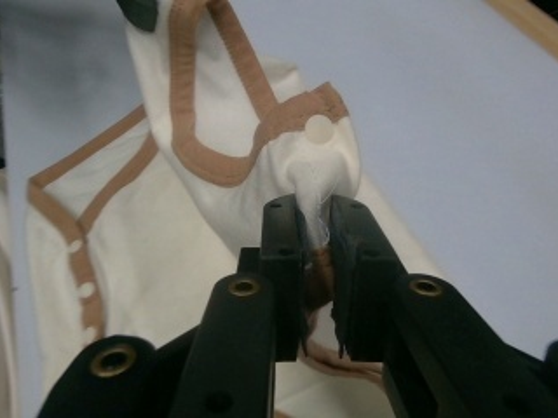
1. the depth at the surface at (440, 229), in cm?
Roughly 25.6 cm.
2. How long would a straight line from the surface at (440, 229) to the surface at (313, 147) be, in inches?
That's roughly 7.4 in.
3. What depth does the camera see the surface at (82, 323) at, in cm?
The surface at (82, 323) sits about 19.9 cm away.
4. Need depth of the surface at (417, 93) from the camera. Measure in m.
Depth: 0.334 m.
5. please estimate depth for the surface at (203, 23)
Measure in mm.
Roughly 159 mm from the viewpoint.
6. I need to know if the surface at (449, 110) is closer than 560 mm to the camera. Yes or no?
yes
